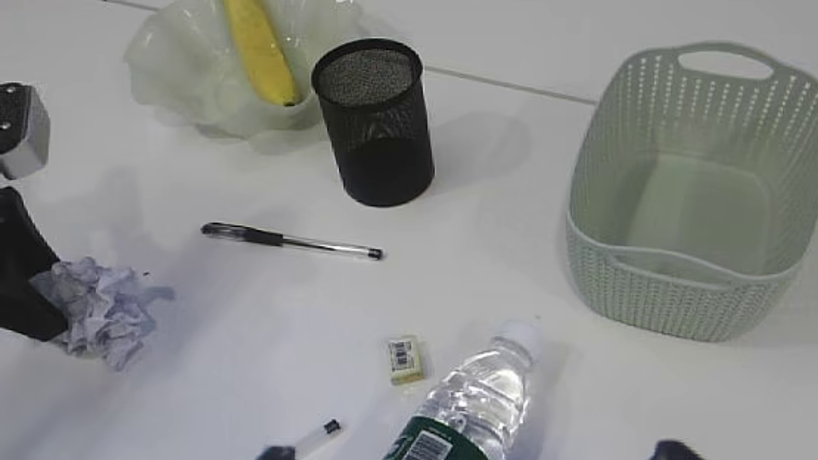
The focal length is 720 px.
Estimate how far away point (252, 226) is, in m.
0.603
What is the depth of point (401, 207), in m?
0.604
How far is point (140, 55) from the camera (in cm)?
67.9
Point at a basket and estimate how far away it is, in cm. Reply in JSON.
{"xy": [699, 185], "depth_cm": 58.8}
